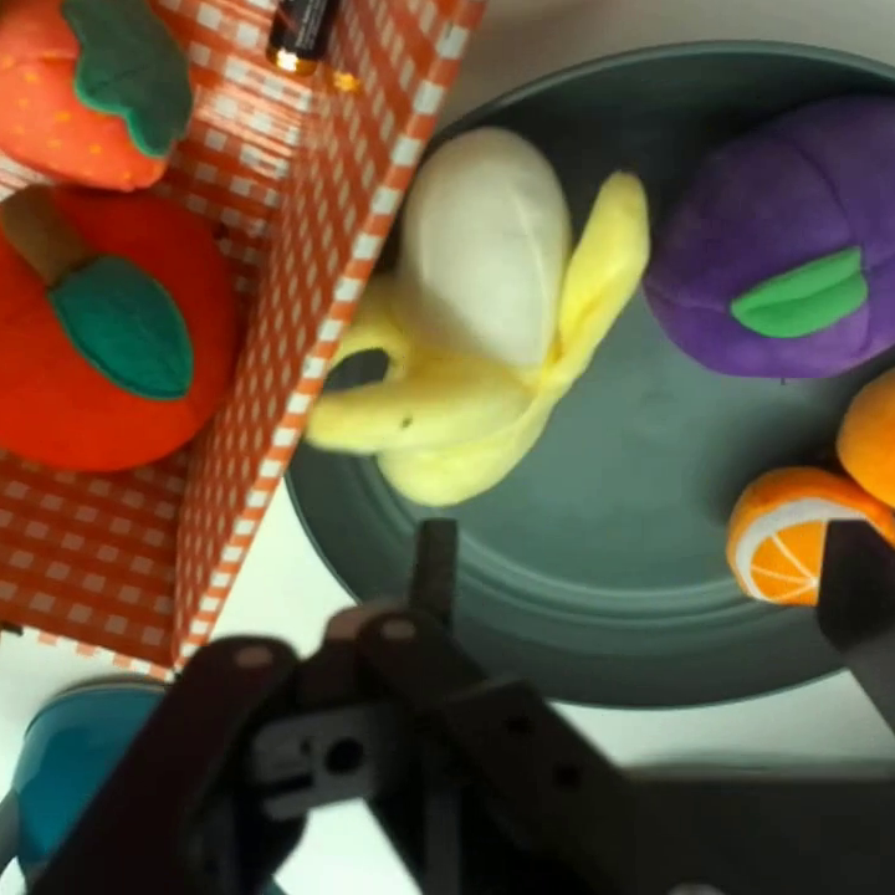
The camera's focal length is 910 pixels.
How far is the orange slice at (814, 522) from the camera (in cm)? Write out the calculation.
True size ≈ 5.2 cm
Edges: (733, 573), (865, 491)
Size in pixels = √((865 - 733)² + (573 - 491)²) = 155 px
Depth = focal length × true size / size in pixels = 910 × 5.2 / 155 = 30.5 cm
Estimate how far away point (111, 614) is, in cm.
26.4
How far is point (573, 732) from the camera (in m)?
0.10
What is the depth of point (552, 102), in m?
0.23
